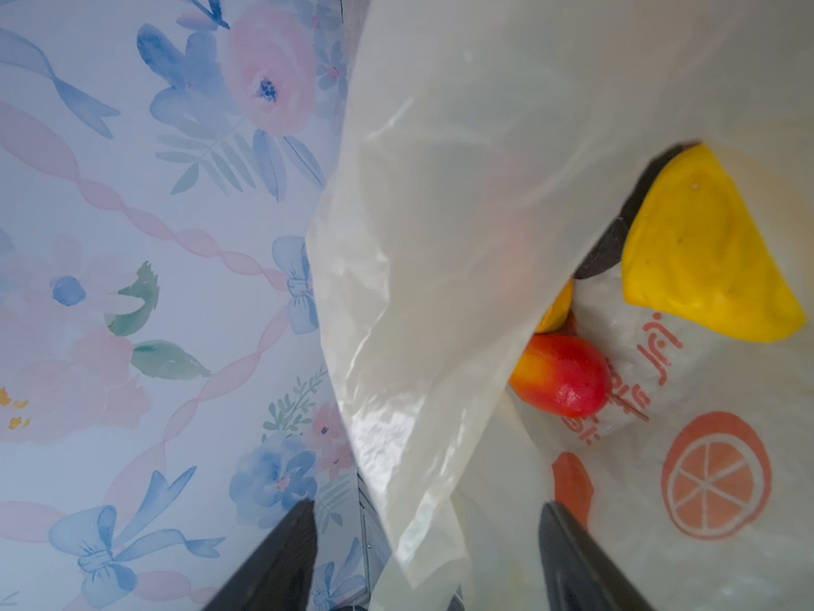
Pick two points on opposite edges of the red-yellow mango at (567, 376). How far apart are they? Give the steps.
Actual size: about 4.7 cm
Edges: (548, 412), (586, 341)
Size in the image = sqrt((586 - 548)^2 + (412 - 341)^2) = 81 px
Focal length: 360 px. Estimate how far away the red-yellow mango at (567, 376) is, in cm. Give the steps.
Depth = focal length * actual size / size in the image = 360 * 4.7 / 81 = 20.9 cm
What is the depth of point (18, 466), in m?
0.397
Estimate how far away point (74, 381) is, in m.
0.414
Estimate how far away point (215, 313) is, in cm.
49.1
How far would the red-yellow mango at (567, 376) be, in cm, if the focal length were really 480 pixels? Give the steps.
Depth = focal length * actual size / size in the image = 480 * 4.7 / 81 = 27.9 cm
